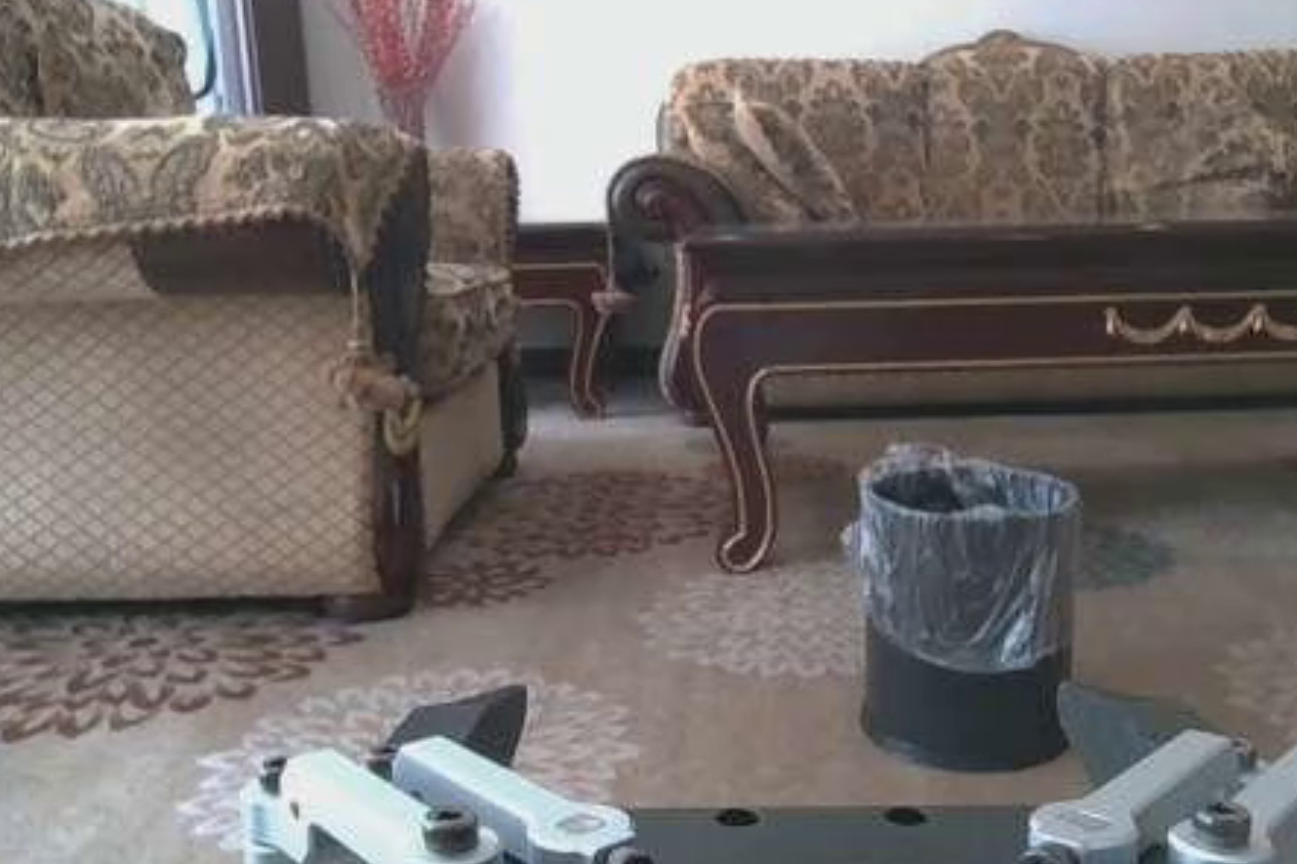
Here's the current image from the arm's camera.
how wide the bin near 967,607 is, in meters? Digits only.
0.205
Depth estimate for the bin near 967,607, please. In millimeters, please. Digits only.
1096
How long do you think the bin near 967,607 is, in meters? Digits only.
0.338
